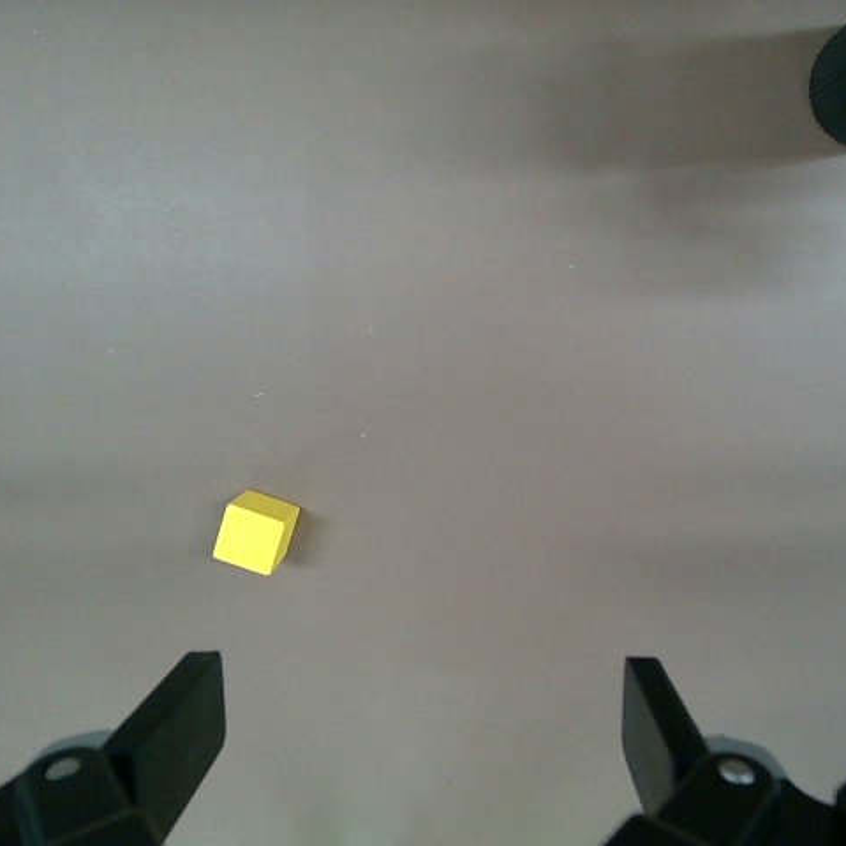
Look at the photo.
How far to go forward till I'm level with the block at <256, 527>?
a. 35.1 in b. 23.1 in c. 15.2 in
c. 15.2 in
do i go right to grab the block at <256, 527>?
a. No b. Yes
a. No
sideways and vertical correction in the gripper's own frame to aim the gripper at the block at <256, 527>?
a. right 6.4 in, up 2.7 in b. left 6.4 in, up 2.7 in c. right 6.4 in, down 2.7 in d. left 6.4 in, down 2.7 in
d. left 6.4 in, down 2.7 in
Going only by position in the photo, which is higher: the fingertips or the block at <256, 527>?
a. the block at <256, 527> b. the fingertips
a. the block at <256, 527>
